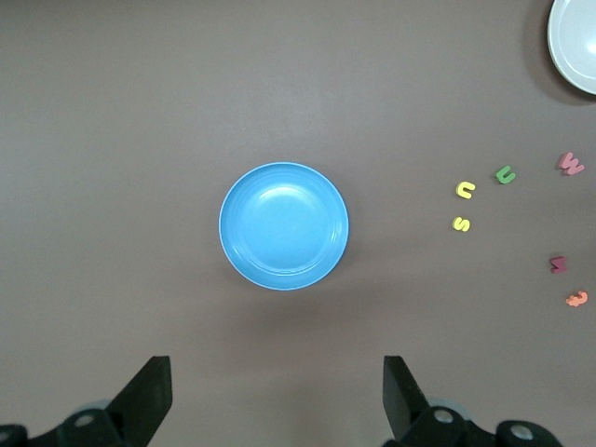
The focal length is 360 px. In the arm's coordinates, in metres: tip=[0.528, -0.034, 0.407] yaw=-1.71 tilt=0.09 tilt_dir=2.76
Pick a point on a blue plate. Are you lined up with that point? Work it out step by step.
Blue plate: at (284, 213)
Where the gripper would land: (300, 220)
Error right in the image ≈ -0.025 m
Error up in the image ≈ 0.012 m
Image right, in the arm's axes = (cos(yaw), sin(yaw)) = (cos(-1.71), sin(-1.71)) = (-0.139, -0.990)
Image up, in the arm's axes = (-sin(yaw), cos(yaw)) = (0.990, -0.139)
Move = error right × image right + error up × image up = -0.025 × (-0.139, -0.990) + 0.012 × (0.990, -0.139) = (0.015, 0.023) m
Goal = tip + move = (0.528, -0.034) + (0.015, 0.023) = (0.543, -0.011) m
Length of the move = √(0.015² + 0.023²) = 0.027 m
Lined up (within 0.02 m)? 0.027 ≥ 0.02, so no
